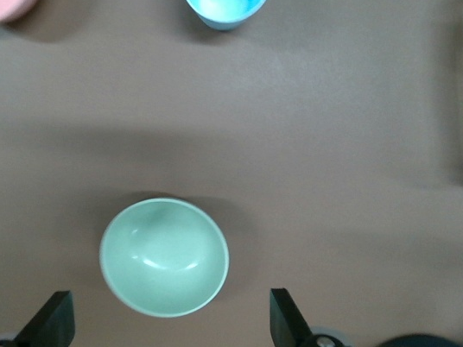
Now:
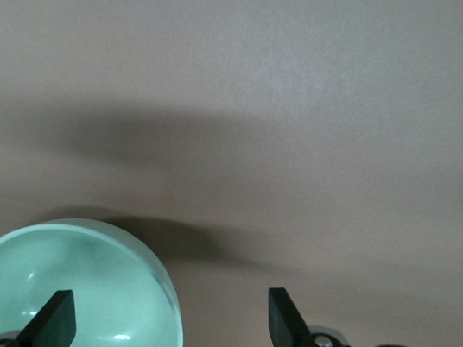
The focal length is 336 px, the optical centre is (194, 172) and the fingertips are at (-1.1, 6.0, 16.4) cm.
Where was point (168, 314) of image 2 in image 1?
[217, 248]
